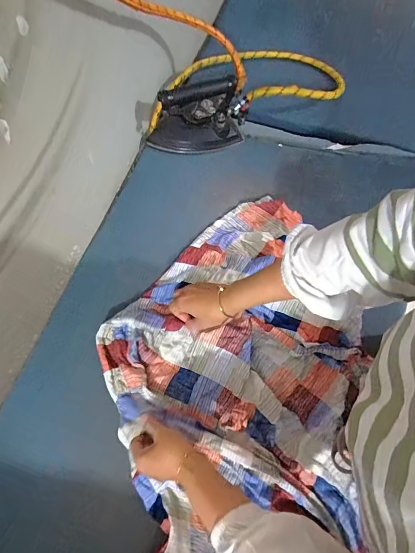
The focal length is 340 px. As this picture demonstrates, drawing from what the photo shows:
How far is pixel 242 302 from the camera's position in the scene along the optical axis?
1.575 ft

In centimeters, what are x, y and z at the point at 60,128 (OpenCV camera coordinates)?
(-21.1, -21.3, 48.5)

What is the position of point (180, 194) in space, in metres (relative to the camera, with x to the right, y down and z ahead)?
(-0.055, -0.169, 0.692)

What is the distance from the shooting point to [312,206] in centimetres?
75.1

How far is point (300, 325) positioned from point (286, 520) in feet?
0.968

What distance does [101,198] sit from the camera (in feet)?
2.077

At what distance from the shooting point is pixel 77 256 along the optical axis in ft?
2.024

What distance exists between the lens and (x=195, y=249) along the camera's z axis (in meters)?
0.632

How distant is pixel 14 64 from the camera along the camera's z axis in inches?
14.94

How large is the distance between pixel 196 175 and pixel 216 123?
11.6 centimetres

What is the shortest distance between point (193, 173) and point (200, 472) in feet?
1.775

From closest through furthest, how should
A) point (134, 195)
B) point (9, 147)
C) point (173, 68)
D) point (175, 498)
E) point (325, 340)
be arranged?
point (9, 147)
point (175, 498)
point (325, 340)
point (134, 195)
point (173, 68)

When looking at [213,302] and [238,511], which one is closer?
[238,511]

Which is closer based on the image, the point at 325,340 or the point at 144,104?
the point at 325,340

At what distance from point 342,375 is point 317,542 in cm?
24.7

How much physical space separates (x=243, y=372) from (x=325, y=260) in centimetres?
24.7

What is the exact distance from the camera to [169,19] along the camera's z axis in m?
0.594

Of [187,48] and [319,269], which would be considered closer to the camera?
[319,269]

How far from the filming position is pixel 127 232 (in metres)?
0.670

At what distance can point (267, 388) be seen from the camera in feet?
1.718

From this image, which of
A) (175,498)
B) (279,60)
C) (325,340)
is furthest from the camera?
(279,60)

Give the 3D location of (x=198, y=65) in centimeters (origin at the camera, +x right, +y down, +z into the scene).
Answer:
(-2.0, -47.4, 75.7)

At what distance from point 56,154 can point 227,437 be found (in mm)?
492
